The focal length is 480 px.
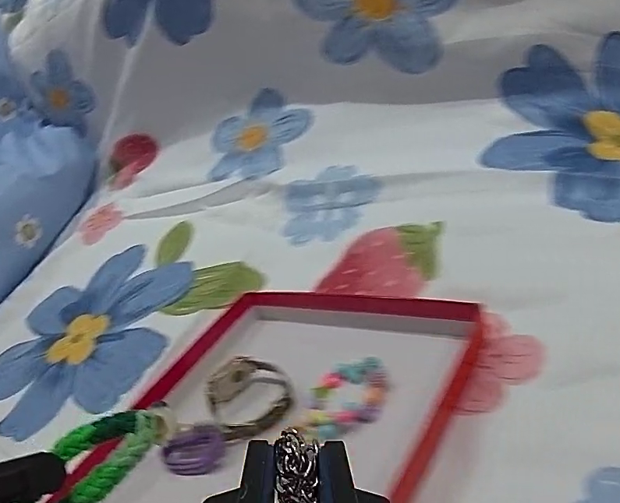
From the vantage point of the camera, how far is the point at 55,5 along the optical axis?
65.0cm

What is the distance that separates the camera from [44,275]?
2.028 feet

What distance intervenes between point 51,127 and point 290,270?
1.898ft

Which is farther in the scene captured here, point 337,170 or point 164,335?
point 337,170

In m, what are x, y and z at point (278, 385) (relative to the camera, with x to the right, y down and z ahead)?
(-0.021, 0.092, 0.322)

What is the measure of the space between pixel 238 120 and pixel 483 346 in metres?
0.451

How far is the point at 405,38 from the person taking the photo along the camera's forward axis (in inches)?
19.04

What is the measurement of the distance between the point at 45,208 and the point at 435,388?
64.9cm

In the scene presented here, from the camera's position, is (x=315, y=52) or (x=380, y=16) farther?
(x=315, y=52)

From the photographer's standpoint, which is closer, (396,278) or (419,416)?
(419,416)

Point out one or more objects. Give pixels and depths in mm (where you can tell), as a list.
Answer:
- green braided bracelet (94,465)
- silver chain (297,482)
- red-rimmed white box (451,395): 241 mm
- watch (246,387): 333 mm
- purple hair tie (192,450)
- pastel bead bracelet (350,392)

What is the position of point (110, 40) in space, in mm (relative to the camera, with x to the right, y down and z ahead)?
(-286, -324, 620)

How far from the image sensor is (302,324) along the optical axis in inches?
14.41

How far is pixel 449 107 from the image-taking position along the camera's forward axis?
49.5 centimetres

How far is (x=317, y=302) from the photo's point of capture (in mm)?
364

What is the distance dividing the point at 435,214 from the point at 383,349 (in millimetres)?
143

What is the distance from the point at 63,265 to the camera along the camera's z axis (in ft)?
2.032

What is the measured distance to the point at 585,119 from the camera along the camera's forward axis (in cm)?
41.5
